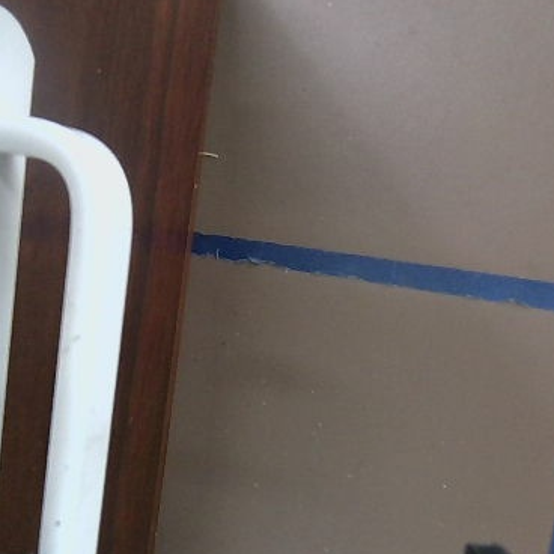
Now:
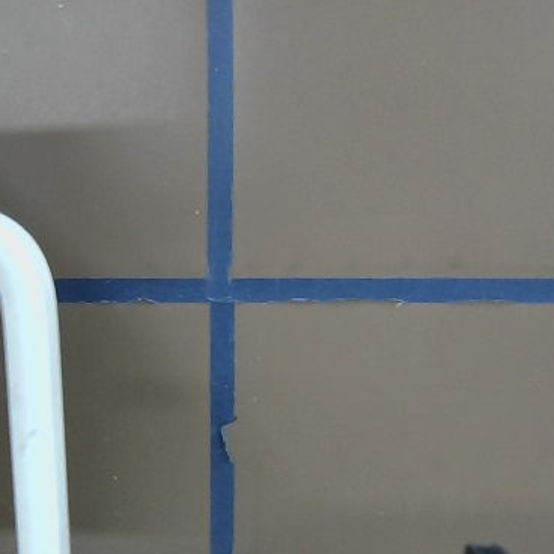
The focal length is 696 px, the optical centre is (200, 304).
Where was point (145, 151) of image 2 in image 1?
[549, 139]
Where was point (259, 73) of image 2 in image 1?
out of view
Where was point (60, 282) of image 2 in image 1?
[425, 269]
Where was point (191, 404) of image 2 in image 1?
[550, 426]
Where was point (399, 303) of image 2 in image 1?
out of view
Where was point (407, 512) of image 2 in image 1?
out of view
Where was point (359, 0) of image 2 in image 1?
out of view
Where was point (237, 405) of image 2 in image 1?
out of view
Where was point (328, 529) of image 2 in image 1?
out of view
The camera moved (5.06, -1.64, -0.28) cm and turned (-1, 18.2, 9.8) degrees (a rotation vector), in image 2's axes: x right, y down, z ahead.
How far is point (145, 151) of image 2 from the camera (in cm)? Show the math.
In image 1: (549, 139)
Lens distortion: small
Corrected for the turn = (549, 139) rotated by (1, -18.2, -9.8) degrees = (275, 107)
Parallax in x = 275 - 145 = 130 px
Pixels from centre = 275 - 200 = 75 px
Depth = (focal length · move right - pixels from centre · move ahead) / parallax = (696 · 5.06 - 75 · (-0.28)) / 130 = (3521.76 - (-21)) / 130 = 3542.76 / 130 = 27.3 cm
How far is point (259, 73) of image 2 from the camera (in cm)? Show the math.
In image 1: out of view, so can't triangulate
Depth ≈ 26.6 cm
